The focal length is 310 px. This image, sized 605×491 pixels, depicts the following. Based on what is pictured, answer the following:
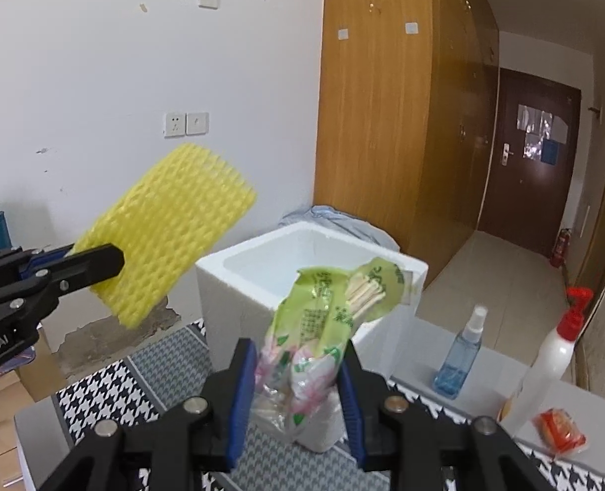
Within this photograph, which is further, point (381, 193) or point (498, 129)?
point (498, 129)

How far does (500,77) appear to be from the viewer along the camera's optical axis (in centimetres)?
257.4

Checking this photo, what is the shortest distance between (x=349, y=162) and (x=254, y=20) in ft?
2.716

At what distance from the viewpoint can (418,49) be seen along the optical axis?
1052mm

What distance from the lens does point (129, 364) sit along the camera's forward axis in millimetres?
346

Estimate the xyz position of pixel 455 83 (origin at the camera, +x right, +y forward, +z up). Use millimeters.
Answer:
(843, 1356, 907)

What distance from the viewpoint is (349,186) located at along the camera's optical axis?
1.526 meters

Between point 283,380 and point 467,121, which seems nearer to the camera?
point 283,380

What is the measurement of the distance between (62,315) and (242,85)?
1.122m

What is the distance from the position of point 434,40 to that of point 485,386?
1.317 m

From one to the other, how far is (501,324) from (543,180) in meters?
2.133

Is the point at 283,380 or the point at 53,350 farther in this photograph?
the point at 53,350

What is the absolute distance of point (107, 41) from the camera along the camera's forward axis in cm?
65.4

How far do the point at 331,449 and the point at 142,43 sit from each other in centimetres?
116.2

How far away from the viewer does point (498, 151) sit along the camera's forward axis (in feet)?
9.491

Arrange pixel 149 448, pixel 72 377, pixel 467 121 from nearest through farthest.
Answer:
pixel 149 448 → pixel 72 377 → pixel 467 121

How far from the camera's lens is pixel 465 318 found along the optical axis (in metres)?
1.715

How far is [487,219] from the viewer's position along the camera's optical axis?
3209mm

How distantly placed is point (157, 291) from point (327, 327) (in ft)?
0.325

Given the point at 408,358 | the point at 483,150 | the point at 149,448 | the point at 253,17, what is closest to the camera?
the point at 149,448

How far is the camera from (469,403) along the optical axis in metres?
0.311

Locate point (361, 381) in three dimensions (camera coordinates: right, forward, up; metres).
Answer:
(0.019, 0.090, -0.043)

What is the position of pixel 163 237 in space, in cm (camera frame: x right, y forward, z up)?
(-7.7, 15.7, 0.5)
